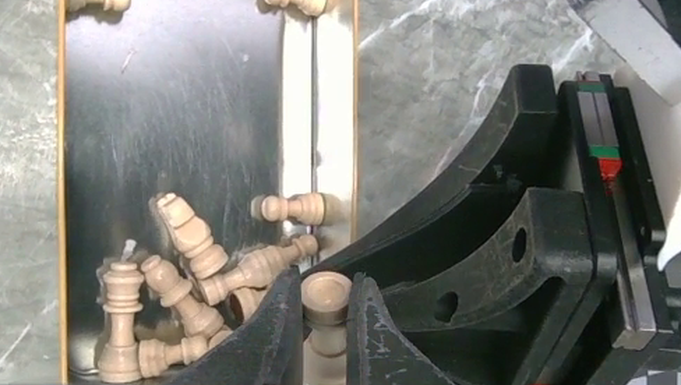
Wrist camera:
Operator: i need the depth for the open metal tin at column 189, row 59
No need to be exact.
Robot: Roughly 0.28 metres from the viewpoint.
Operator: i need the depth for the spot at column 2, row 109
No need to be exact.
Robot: Roughly 0.24 metres from the viewpoint.
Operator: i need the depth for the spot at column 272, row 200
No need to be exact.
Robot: Roughly 0.28 metres from the viewpoint.
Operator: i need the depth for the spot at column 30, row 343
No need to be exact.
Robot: Roughly 0.25 metres from the viewpoint.
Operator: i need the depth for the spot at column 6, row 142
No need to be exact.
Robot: Roughly 0.25 metres from the viewpoint.
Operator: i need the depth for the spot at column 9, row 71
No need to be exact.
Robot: Roughly 0.25 metres from the viewpoint.
